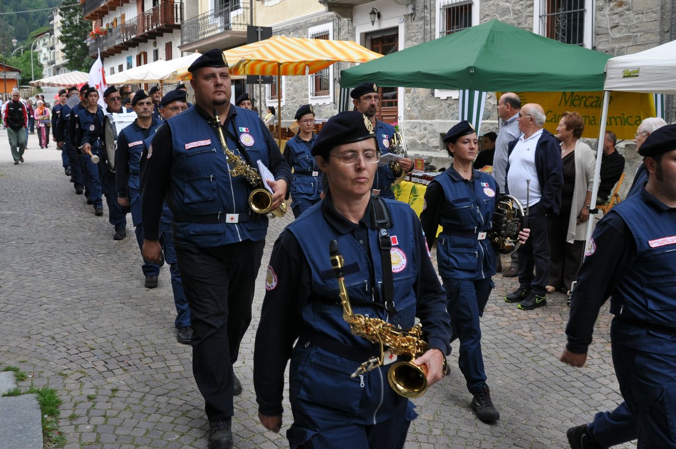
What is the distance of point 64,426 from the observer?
14.2ft

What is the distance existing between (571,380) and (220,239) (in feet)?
10.5

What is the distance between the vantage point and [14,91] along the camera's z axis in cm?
1977

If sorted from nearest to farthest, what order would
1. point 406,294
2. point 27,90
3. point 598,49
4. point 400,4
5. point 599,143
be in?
point 406,294, point 599,143, point 598,49, point 400,4, point 27,90

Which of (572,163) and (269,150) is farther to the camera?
(572,163)

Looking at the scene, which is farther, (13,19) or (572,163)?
(13,19)

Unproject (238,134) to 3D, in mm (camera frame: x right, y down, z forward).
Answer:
(-644, -584, 4643)

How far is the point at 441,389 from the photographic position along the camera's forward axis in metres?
5.51

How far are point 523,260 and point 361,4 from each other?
564 inches

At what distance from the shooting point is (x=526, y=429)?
4.83 meters

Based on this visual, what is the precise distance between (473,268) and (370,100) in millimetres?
3369

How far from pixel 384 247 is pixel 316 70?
1344 centimetres

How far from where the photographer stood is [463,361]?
504 centimetres

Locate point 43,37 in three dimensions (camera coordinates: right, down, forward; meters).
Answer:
(-31.55, -19.99, 76.31)

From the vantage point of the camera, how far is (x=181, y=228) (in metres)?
4.40

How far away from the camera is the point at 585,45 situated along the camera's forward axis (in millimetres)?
13716

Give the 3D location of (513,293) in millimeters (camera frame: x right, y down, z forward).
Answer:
(2044, 804, 8381)

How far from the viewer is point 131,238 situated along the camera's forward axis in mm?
10799

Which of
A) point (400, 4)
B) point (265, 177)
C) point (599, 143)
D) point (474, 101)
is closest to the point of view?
point (265, 177)

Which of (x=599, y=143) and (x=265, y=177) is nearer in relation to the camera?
(x=265, y=177)

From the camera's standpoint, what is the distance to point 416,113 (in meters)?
18.7

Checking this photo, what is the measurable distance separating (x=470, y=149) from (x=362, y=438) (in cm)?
298

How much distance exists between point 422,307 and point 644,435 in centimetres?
135
